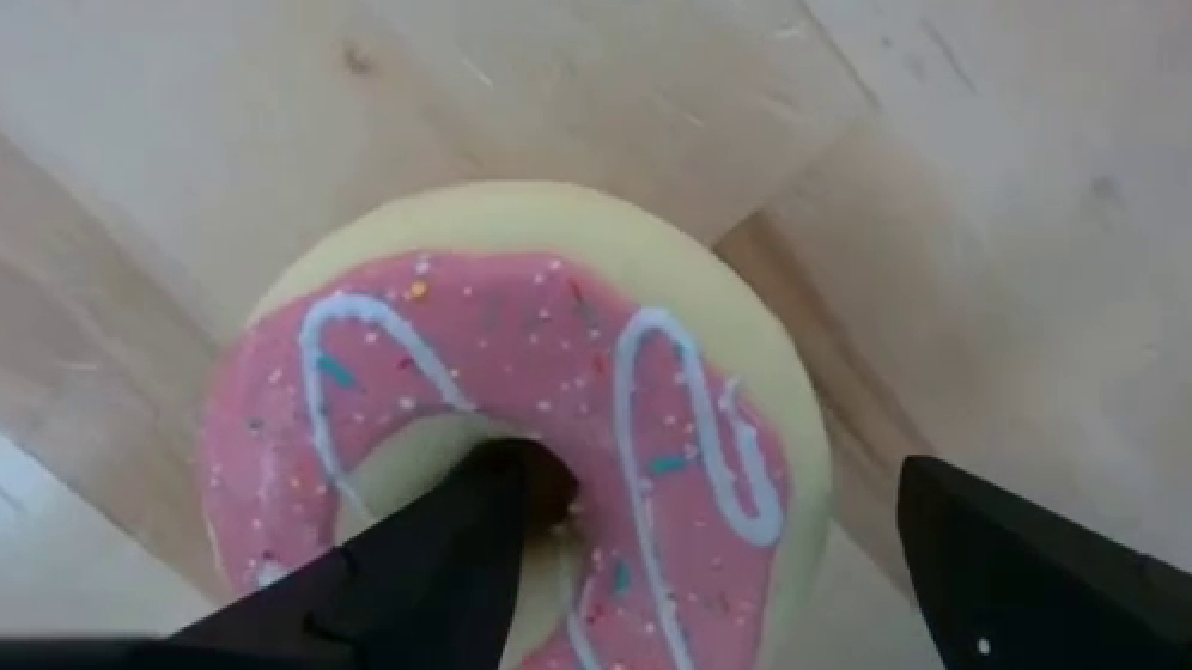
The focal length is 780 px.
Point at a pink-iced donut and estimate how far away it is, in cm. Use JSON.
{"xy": [467, 324], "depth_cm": 8.4}
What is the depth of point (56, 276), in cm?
11.5
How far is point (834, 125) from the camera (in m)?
0.11
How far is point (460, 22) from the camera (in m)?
0.10
